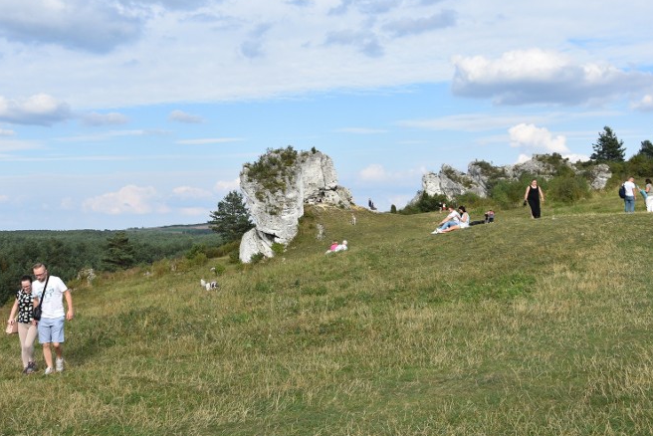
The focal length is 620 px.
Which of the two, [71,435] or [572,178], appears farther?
[572,178]

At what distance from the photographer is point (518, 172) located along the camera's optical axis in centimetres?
6631

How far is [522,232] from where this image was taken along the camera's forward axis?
73.5 feet

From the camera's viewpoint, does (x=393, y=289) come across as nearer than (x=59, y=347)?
No

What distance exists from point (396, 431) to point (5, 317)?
98.9 feet

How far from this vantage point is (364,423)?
725 cm

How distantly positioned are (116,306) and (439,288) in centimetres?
1193

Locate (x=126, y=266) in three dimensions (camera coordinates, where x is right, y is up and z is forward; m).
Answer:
(-24.95, -6.04, 77.73)

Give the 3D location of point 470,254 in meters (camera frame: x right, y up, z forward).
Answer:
(4.73, -1.19, 20.77)

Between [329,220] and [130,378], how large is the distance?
108 feet

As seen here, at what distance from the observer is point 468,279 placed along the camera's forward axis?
58.2 ft

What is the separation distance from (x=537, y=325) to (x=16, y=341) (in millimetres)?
14021

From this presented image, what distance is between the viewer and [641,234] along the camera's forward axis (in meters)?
20.4

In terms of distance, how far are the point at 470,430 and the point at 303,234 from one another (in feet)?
111

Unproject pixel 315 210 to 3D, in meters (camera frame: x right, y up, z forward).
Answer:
(-0.82, 0.53, 44.39)

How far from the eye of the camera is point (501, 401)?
25.5 feet

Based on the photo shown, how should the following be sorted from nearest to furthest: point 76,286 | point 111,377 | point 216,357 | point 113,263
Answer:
point 111,377
point 216,357
point 76,286
point 113,263

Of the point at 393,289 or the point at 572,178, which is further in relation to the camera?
the point at 572,178

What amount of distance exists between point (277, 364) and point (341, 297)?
6.48m

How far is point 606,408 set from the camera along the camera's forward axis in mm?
7349

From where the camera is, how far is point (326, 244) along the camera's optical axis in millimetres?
38428

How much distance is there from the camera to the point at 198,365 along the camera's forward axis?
11487 millimetres

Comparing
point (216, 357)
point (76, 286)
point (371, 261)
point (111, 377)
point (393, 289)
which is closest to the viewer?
point (111, 377)
